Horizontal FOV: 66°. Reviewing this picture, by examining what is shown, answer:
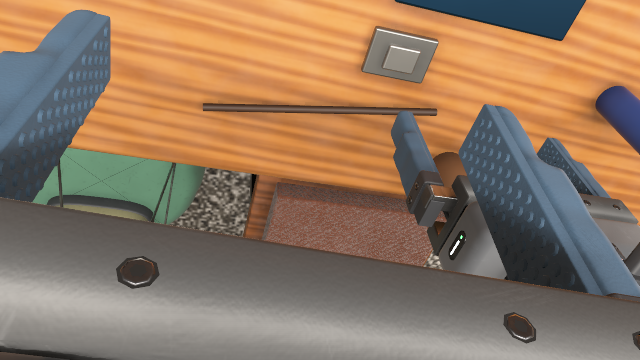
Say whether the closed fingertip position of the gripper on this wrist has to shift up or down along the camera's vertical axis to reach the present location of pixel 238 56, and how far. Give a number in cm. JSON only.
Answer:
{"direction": "up", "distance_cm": 11.8}

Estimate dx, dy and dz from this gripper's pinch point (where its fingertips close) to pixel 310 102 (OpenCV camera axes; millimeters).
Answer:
(-7, -72, 480)

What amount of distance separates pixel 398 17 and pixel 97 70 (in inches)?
19.28

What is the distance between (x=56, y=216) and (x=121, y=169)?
1.37 meters

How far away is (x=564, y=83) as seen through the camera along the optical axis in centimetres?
64.8

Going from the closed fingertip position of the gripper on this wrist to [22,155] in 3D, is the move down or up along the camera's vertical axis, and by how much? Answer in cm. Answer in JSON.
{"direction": "down", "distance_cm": 2.2}

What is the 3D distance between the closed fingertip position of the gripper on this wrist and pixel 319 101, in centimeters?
48.6

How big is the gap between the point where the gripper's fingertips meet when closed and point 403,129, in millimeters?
192

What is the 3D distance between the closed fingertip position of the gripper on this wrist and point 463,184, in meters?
0.15

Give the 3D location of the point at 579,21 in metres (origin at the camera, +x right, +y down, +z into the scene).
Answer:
(0.311, -0.190, 0.593)

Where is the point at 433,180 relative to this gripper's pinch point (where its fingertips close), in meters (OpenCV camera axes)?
(0.070, 0.027, 0.131)

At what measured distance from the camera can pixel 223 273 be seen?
62 millimetres

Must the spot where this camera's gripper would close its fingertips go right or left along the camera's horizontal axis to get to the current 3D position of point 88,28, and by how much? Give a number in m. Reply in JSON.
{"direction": "left", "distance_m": 0.053}

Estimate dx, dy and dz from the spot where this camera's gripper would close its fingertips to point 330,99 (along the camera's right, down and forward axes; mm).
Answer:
(19, -75, 480)

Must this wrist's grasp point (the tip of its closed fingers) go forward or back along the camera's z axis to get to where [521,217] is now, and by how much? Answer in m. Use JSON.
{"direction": "back", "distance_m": 0.026}

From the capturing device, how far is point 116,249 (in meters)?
0.06

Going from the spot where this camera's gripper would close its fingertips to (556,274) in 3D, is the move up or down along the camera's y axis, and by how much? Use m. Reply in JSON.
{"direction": "down", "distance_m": 0.047}

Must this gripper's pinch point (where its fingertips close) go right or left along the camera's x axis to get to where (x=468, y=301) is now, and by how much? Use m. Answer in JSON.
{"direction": "right", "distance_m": 0.026}

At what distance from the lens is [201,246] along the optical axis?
0.210ft

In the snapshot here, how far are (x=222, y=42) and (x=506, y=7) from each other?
32.6 centimetres
